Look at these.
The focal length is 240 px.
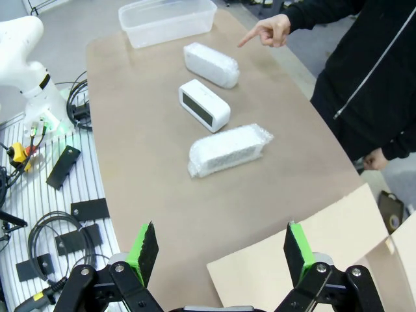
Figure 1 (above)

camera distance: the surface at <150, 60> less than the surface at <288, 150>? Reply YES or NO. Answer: NO
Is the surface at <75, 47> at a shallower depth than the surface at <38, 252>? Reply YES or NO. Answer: NO
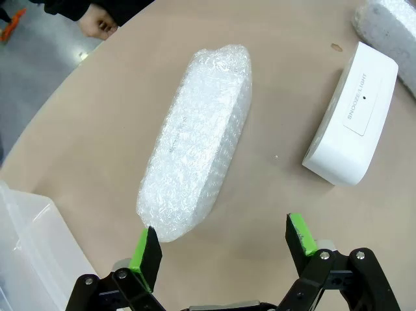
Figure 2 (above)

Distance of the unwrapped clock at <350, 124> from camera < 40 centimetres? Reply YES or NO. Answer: YES
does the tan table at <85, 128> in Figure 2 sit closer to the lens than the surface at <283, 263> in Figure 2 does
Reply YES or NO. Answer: NO
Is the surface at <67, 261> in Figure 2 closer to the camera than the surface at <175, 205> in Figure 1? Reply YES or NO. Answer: YES
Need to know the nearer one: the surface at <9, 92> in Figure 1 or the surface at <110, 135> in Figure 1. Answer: surface at <110, 135> in Figure 1
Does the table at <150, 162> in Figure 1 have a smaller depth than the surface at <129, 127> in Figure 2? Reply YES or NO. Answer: NO
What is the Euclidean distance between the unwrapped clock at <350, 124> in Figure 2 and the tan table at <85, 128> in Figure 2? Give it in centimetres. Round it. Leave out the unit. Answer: 31
